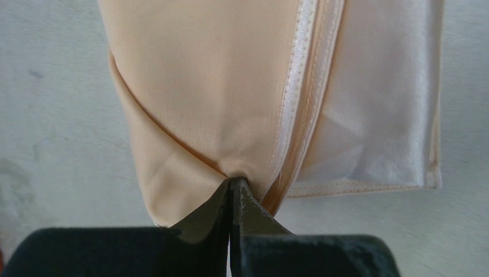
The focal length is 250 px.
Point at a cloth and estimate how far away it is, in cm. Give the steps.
Pixel: (279, 90)
Opposite edges: (124, 112), (437, 112)
Apparent size = 437 - 124 = 313 px
Actual size ~ 16.1 cm
Depth = focal length * actual size / apparent size = 250 * 16.1 / 313 = 12.9 cm
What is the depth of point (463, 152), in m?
0.113
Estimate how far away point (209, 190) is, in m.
0.142
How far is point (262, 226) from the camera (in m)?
0.079
